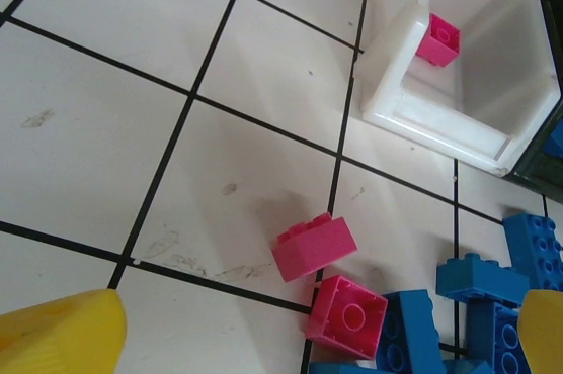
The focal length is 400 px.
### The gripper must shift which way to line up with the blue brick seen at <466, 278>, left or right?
Right

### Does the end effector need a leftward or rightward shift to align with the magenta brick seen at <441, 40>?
Right

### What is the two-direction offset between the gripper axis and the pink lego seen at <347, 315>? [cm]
1.5 cm right / 8.7 cm down

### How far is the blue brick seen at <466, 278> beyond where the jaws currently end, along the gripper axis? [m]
0.114 m

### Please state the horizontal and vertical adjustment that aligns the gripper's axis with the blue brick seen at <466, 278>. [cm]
8.8 cm right / 9.4 cm down

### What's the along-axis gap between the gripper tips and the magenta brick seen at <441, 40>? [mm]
273 mm

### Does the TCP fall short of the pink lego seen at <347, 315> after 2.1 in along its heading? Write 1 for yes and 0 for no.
1

